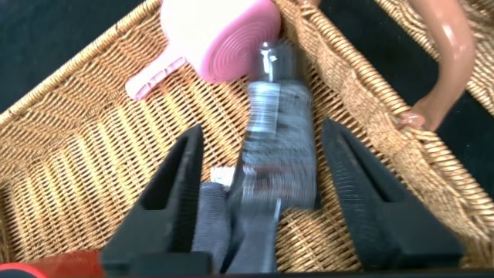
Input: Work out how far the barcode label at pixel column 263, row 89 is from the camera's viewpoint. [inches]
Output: about 7.7in
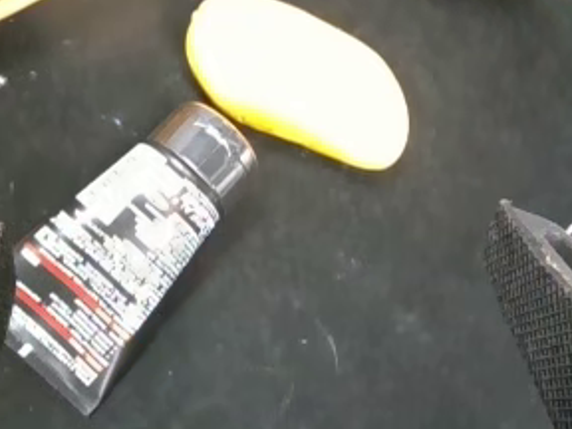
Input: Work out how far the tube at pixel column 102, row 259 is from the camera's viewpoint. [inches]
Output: about 10.3in
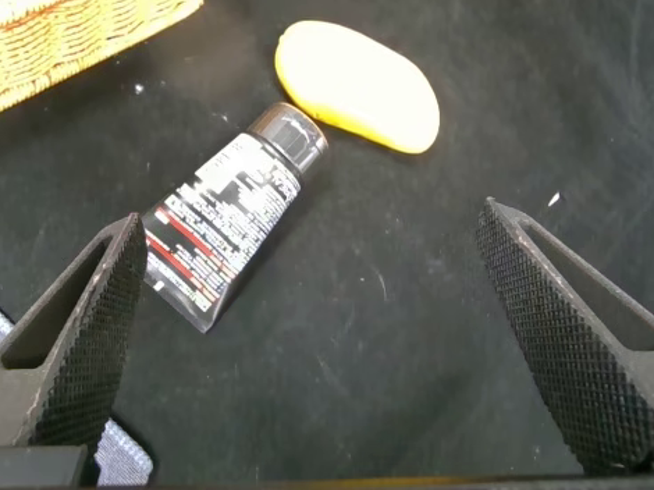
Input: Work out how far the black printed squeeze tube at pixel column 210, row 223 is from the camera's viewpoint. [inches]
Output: about 9.8in
